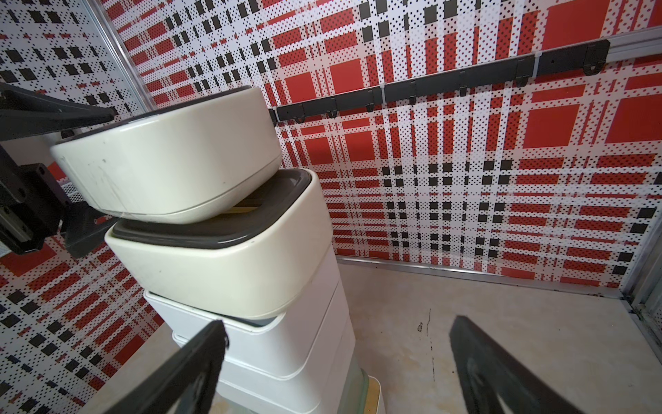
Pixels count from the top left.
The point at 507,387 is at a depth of 6.9 cm.
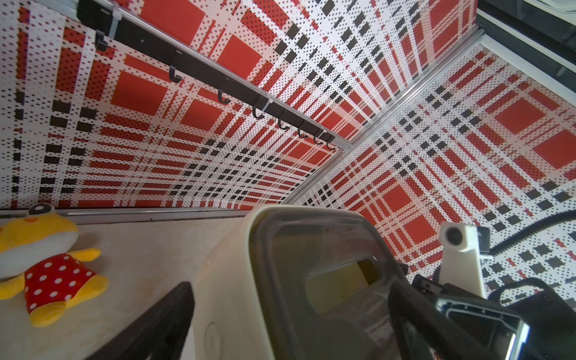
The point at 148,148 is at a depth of 46.2 cm.
